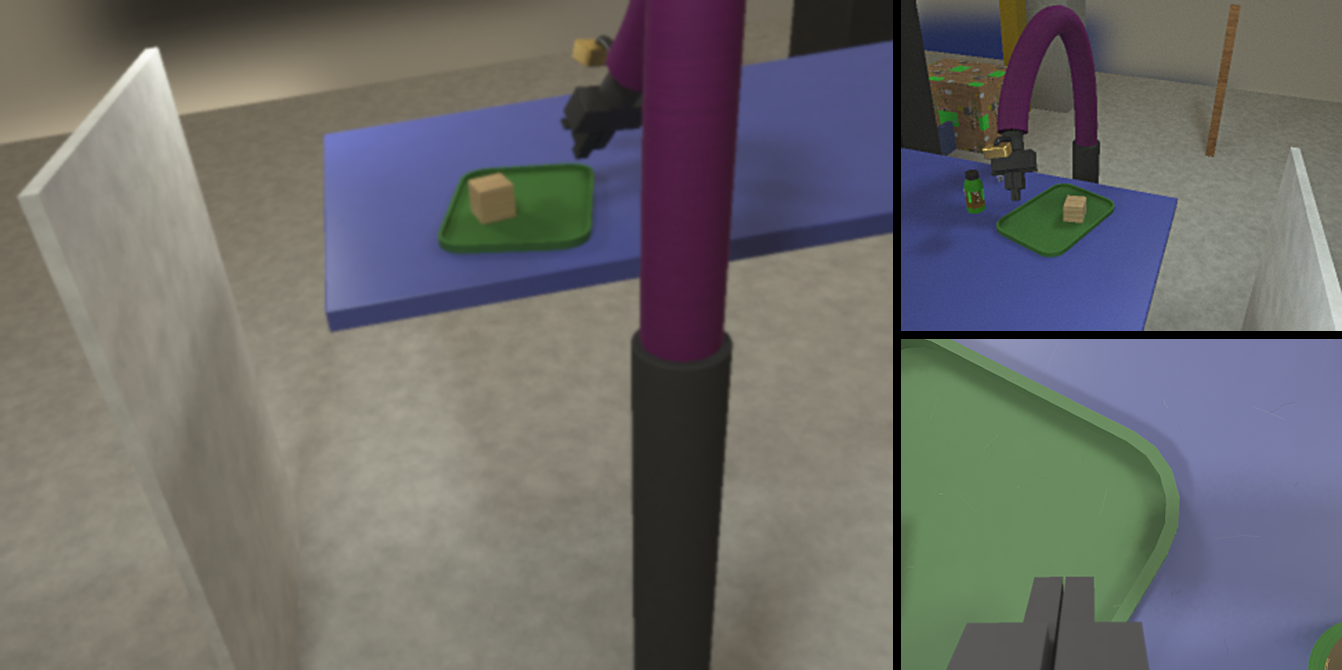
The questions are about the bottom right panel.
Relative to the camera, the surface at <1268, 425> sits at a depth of 7 inches.
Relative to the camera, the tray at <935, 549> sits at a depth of 7 inches.
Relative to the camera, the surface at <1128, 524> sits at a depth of 6 inches.
